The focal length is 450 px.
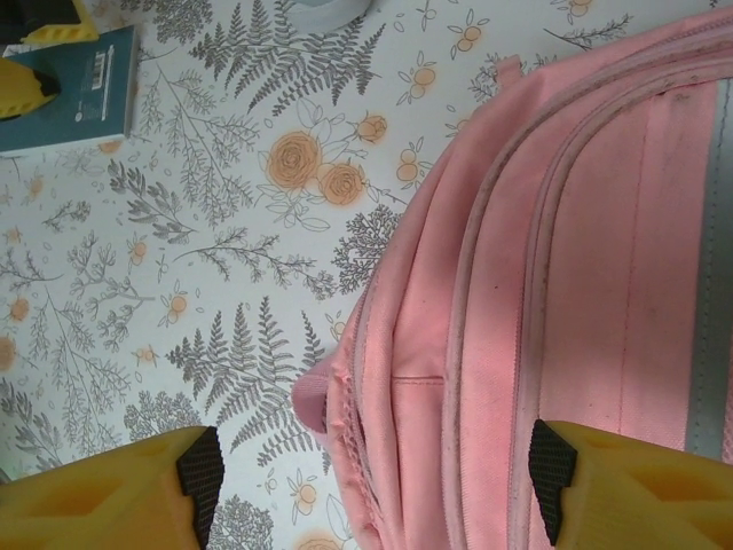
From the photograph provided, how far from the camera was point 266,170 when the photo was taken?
305mm

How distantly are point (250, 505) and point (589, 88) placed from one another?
0.286m

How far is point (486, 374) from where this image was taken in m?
0.170

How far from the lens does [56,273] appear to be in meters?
0.361

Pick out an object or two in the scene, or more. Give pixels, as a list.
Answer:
- backpack [572,229]

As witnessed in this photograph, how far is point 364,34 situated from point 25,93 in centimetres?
27.5

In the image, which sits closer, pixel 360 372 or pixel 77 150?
pixel 360 372

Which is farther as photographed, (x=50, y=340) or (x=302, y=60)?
(x=50, y=340)

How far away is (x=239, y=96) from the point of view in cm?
32.1

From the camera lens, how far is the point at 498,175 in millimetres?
180

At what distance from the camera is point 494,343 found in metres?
0.169

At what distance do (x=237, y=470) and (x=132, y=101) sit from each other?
0.295 meters

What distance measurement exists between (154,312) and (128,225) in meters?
0.074

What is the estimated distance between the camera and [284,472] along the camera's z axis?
27.0cm

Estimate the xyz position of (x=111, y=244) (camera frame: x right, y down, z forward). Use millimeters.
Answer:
(-200, -23, 344)

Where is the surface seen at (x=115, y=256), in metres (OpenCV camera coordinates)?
(-0.196, -0.014, 0.342)

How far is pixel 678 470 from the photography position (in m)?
0.070

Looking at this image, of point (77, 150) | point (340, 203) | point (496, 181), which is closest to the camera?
point (496, 181)
